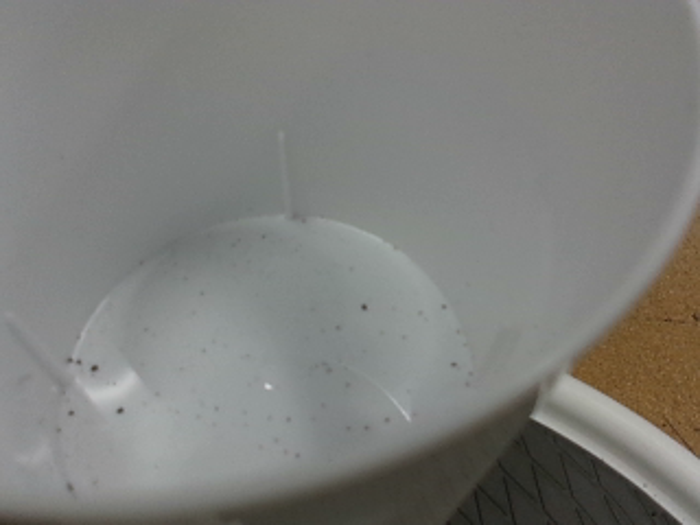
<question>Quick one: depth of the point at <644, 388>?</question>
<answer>17.1 inches</answer>
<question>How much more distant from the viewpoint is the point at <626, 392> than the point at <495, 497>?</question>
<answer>9.2 inches</answer>
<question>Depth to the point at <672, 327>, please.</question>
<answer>18.5 inches</answer>
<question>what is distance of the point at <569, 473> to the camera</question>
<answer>8.0 inches</answer>
